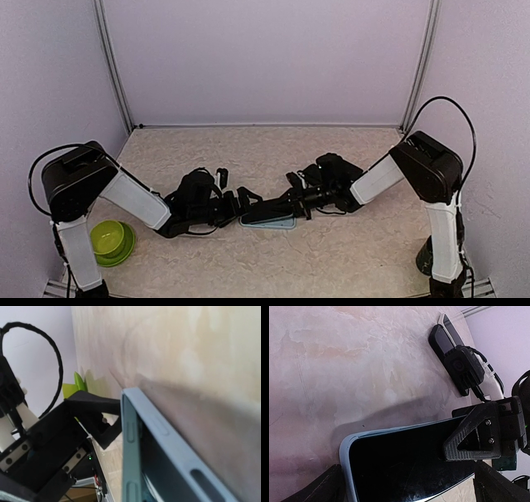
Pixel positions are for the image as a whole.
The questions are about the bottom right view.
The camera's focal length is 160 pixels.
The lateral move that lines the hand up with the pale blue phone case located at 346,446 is 4.2 cm to the left.
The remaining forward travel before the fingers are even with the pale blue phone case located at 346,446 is 1.0 cm.
